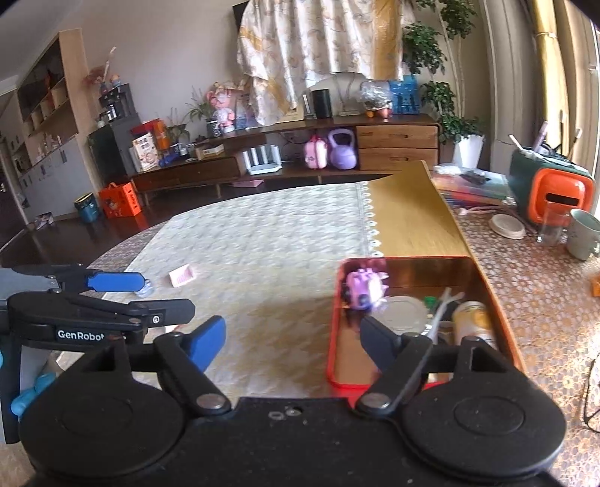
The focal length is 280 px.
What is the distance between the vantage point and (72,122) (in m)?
2.120

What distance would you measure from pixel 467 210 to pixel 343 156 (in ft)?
4.159

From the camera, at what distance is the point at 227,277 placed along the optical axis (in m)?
0.473

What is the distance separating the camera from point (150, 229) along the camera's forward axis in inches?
28.23

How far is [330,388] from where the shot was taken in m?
0.277

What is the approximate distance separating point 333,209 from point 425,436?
1.925 ft

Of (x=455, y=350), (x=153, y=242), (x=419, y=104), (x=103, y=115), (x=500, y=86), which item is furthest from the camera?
(x=103, y=115)

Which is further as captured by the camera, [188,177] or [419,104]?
[188,177]

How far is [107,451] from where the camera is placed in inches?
1.32

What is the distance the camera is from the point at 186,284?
0.475 metres

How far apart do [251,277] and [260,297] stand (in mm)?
55

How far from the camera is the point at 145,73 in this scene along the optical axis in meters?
1.890

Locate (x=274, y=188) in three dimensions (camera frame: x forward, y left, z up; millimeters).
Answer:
(2043, 151, 502)

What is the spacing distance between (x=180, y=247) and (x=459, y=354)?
605 millimetres

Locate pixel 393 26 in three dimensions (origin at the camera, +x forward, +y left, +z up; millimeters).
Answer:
(1232, -621, 1449)

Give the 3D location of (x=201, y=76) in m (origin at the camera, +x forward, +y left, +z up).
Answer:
(1.832, 0.754, 1.444)

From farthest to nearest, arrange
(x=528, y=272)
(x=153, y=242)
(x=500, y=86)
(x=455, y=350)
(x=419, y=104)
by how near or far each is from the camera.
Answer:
(x=419, y=104) → (x=500, y=86) → (x=153, y=242) → (x=528, y=272) → (x=455, y=350)

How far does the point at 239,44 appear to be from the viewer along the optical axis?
1492mm

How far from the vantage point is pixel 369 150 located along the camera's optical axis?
1591 mm

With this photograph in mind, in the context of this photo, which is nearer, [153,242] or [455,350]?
[455,350]

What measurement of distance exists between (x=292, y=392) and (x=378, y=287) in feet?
0.517

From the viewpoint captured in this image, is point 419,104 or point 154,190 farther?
point 154,190

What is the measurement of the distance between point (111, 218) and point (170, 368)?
9.721ft
